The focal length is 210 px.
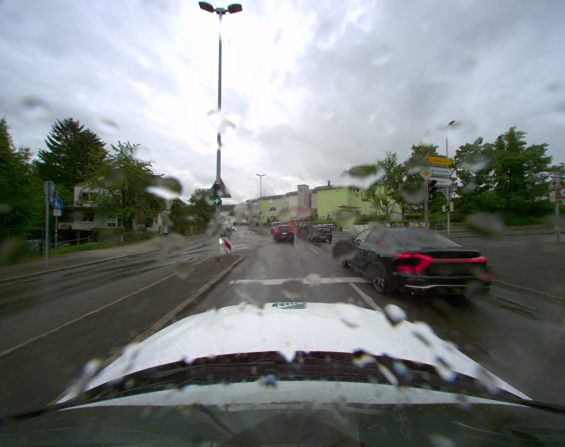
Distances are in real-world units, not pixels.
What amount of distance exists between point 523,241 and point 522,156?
2610 centimetres

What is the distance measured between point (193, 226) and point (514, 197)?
48420 mm

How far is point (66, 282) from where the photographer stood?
5971mm

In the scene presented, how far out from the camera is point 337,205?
54990 millimetres

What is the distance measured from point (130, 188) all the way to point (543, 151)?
55069mm

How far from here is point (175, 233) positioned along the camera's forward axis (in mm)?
28782

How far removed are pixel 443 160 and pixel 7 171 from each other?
1882 cm

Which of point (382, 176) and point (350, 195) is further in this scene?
point (350, 195)

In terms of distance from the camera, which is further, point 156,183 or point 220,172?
point 156,183

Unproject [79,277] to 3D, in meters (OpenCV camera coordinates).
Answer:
(-6.48, 1.70, 6.63)

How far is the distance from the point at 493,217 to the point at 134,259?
45.6m

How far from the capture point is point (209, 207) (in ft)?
133

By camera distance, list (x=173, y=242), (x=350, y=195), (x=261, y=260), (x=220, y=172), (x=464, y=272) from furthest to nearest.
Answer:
(x=350, y=195)
(x=173, y=242)
(x=261, y=260)
(x=220, y=172)
(x=464, y=272)

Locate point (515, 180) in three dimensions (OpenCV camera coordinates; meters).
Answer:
(35.58, -6.37, 32.78)

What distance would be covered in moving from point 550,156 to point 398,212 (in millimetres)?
29196

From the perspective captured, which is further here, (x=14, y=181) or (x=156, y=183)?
(x=156, y=183)

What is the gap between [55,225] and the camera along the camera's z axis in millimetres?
10721

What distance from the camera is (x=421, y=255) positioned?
3.64 meters

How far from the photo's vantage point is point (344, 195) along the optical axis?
177 feet

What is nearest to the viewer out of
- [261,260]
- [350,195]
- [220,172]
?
[220,172]

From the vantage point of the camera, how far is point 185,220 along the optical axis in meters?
31.1

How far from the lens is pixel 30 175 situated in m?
10.1

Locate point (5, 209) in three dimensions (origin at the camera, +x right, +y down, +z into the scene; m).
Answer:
(-11.94, -0.53, 9.00)
